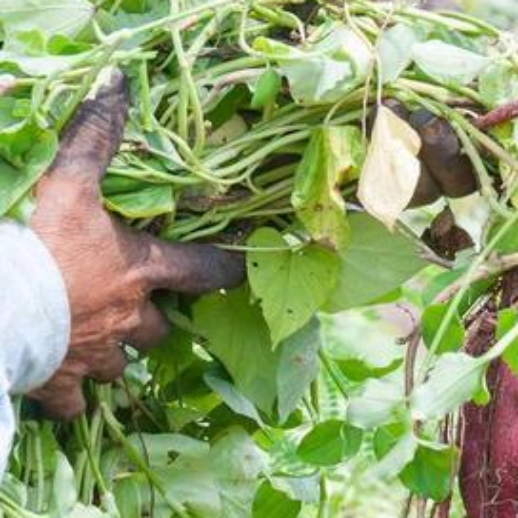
Q1. please estimate depth for the yellow leaf at (389, 168)
A1. Approximately 1.52m.

